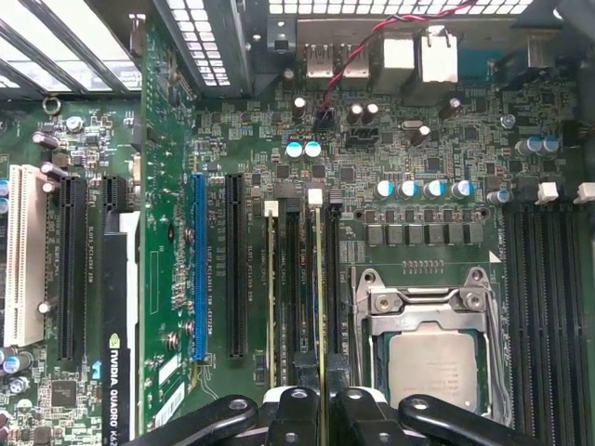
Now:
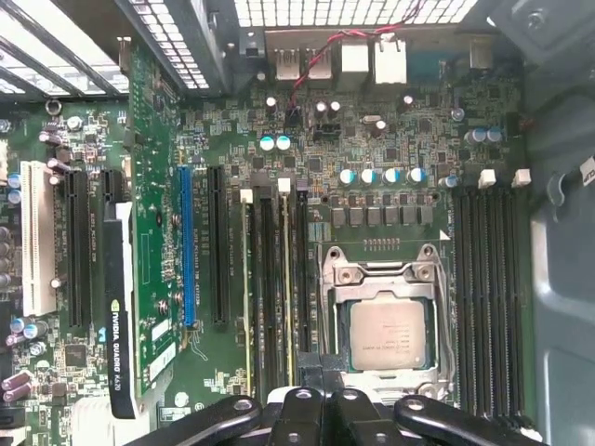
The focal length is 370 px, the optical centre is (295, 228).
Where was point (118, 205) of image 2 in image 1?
[123, 216]
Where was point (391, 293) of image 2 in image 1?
[436, 323]
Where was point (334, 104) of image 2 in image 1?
[371, 106]
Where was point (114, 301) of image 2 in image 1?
[114, 335]
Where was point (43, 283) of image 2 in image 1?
[29, 308]
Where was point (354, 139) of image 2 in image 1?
[392, 147]
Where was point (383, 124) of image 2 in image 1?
[427, 130]
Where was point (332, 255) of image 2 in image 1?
[366, 278]
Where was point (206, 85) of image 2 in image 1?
[227, 82]
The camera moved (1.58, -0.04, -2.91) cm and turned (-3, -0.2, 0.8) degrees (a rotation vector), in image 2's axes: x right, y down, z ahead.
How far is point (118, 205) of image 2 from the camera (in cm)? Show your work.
In image 1: (123, 216)
Lens distortion: small
Corrected for the turn = (123, 216) rotated by (3, 0.2, -0.8) degrees = (124, 199)
Shift in x = 124 − 118 = 6 px, too small to triangulate
Depth ≈ 15.7 cm
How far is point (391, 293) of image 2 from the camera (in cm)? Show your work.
In image 1: (436, 323)
Lens distortion: small
Corrected for the turn = (436, 323) rotated by (3, 0.2, -0.8) degrees = (437, 301)
Shift in x = 437 − 391 = 46 px
Pixels from centre = 437 − 295 = 142 px
Depth = (focal length × move right − pixels from centre × move ahead) ÷ shift = (370 × 1.58 − 142 × (-2.91)) ÷ 46 = (584.6 − (-413.22)) ÷ 46 = 997.82 ÷ 46 = 21.7 cm
